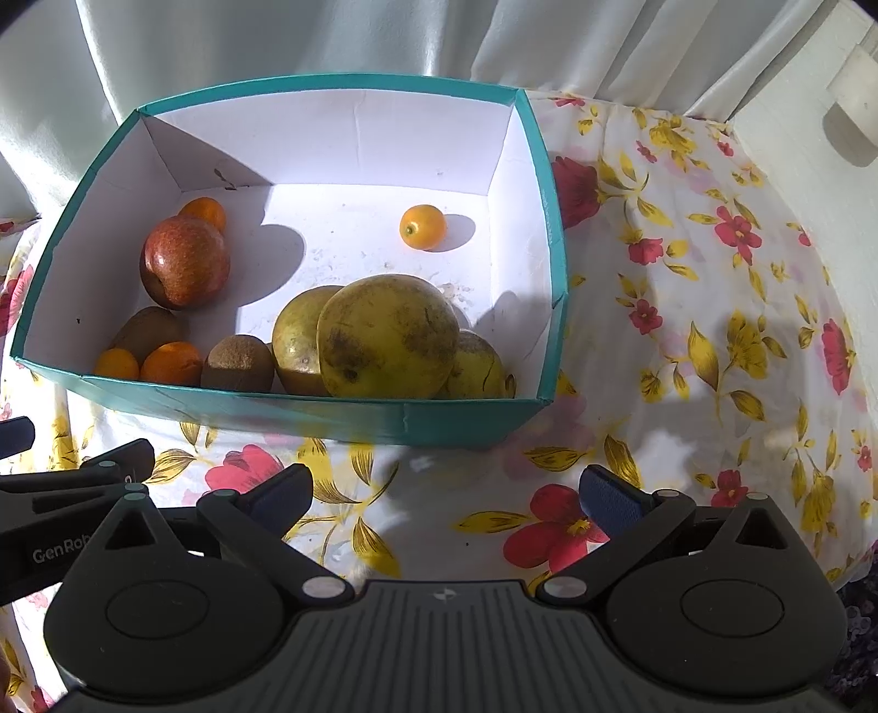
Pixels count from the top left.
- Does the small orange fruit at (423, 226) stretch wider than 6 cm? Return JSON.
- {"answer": false}
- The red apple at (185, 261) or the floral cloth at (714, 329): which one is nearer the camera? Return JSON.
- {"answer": "red apple"}
